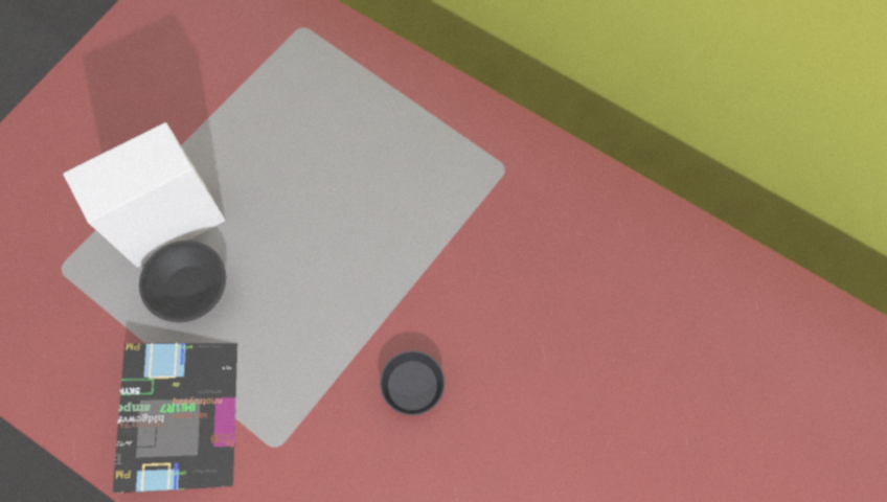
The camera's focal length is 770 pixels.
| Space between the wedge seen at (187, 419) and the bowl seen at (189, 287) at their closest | 2 centimetres |
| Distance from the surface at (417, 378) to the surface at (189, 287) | 26 centimetres |
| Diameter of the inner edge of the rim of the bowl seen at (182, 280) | 8 centimetres |
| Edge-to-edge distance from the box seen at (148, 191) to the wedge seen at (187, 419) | 9 centimetres |
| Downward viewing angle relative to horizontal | 70 degrees |
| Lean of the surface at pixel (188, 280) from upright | 90 degrees |
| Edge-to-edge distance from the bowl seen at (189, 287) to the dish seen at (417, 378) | 18 centimetres |
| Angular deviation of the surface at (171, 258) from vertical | 44 degrees |
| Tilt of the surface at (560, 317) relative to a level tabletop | 0 degrees |
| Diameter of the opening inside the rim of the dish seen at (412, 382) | 6 centimetres |
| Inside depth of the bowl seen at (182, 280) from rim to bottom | 2 centimetres |
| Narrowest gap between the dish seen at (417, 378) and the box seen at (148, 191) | 24 centimetres |
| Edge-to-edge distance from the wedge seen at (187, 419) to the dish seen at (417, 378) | 15 centimetres |
